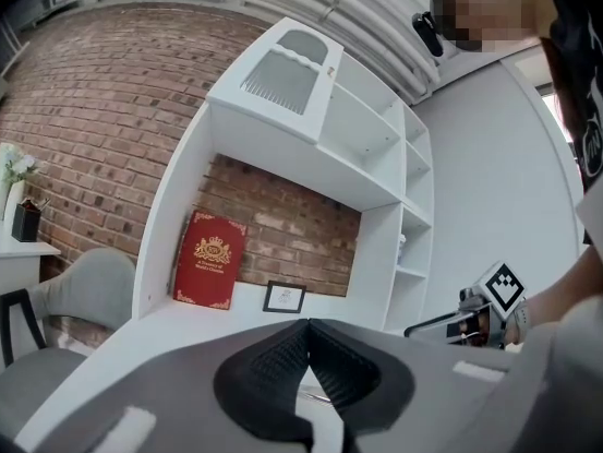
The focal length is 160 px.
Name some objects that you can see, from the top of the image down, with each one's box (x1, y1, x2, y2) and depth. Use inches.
1. white shelf cabinet: [133, 19, 434, 335]; 14.7 in
2. red book: [173, 212, 246, 310]; 17.6 in

